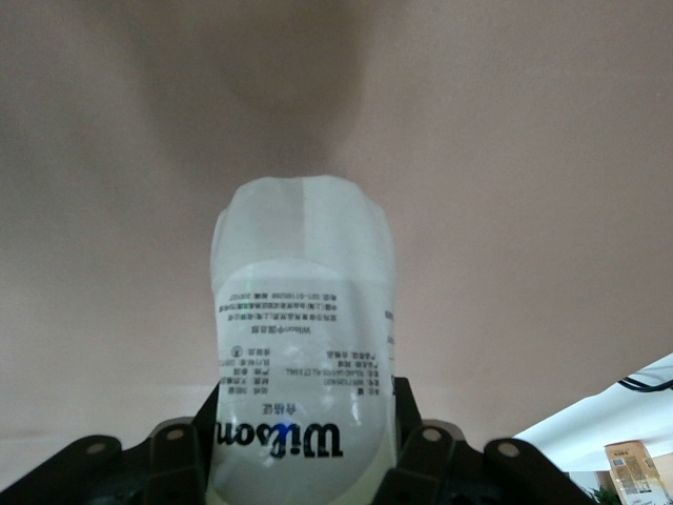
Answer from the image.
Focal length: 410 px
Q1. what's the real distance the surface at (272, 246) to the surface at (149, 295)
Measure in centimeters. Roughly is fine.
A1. 24

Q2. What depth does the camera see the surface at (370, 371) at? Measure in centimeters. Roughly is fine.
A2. 12

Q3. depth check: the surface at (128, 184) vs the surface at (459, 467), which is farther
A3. surface at (128, 184)

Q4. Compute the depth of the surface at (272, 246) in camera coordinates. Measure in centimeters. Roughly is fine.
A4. 13

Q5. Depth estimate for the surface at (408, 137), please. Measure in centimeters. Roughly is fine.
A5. 22

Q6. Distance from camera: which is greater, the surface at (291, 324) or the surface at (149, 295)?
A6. surface at (149, 295)

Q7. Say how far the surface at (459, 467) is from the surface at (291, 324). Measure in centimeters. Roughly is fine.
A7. 6

